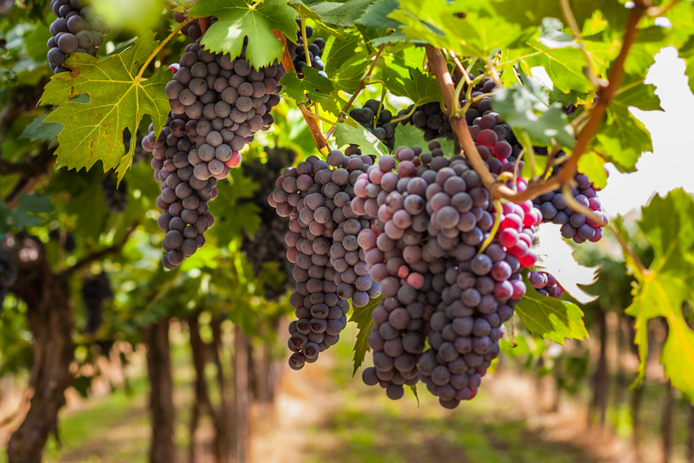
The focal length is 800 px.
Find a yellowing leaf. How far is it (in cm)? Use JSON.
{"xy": [106, 106], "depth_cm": 72.1}
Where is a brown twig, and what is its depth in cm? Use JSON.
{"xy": [308, 119], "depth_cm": 72.2}
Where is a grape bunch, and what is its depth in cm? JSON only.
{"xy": [439, 270], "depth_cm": 57.2}
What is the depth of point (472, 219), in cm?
54.9
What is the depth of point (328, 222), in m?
0.652
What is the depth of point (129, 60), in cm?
71.0
